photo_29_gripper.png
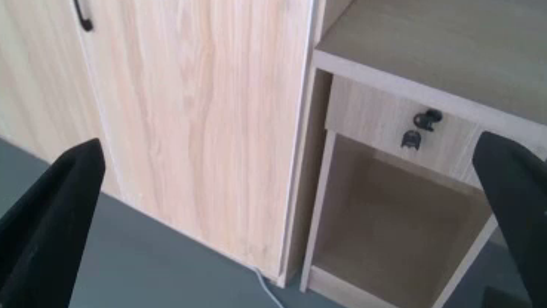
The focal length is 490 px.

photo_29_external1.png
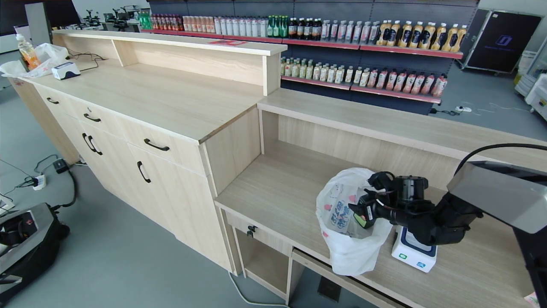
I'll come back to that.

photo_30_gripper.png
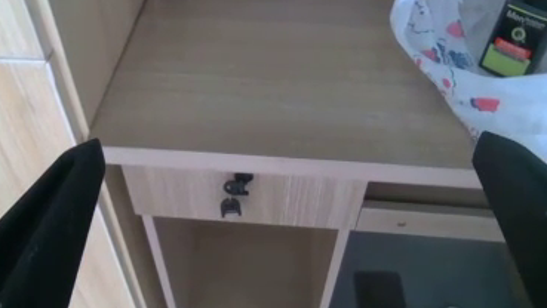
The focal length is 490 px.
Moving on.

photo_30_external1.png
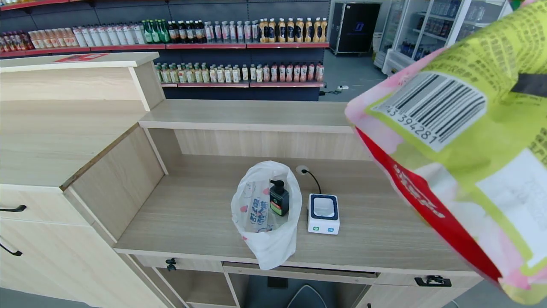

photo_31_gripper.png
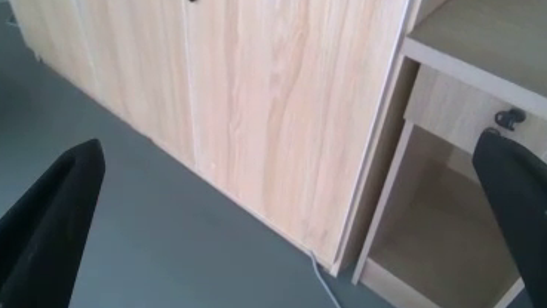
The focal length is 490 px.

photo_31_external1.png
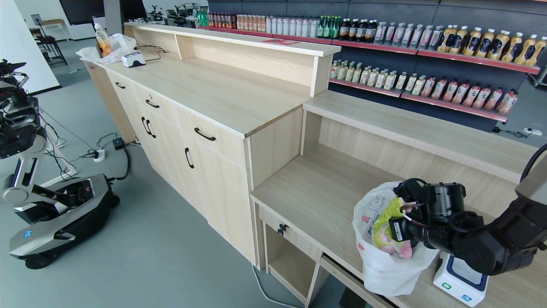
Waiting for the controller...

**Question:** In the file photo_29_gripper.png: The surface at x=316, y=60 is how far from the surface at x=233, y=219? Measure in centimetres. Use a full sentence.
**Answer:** The surface at x=233, y=219 and the surface at x=316, y=60 sit about 44.7 cm from each other.

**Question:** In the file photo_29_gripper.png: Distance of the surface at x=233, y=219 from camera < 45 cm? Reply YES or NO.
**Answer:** NO

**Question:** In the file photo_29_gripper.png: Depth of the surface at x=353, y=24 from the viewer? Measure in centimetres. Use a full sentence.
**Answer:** The distance between the camera and the surface at x=353, y=24 comes out to 70.0 cm.

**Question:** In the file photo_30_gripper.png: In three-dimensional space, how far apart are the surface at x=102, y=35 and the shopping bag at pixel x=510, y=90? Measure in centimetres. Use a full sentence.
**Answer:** distance from the surface at x=102, y=35 to the shopping bag at pixel x=510, y=90 is roughly 43.1 cm

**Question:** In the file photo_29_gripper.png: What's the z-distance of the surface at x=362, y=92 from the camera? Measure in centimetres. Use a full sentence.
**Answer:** The z-distance from the camera to the surface at x=362, y=92 is 67.2 cm.

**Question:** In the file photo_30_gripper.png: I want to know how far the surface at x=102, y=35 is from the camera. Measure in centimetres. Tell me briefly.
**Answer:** The surface at x=102, y=35 is at a depth of 55.1 cm.

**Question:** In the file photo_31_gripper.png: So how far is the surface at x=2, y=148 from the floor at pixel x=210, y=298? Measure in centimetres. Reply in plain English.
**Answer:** Straight-line distance, the surface at x=2, y=148 to the floor at pixel x=210, y=298: 74.3 cm.

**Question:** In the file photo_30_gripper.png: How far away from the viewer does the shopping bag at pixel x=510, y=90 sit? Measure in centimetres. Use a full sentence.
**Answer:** The estimated depth of the shopping bag at pixel x=510, y=90 from the camera is 46.6 cm.

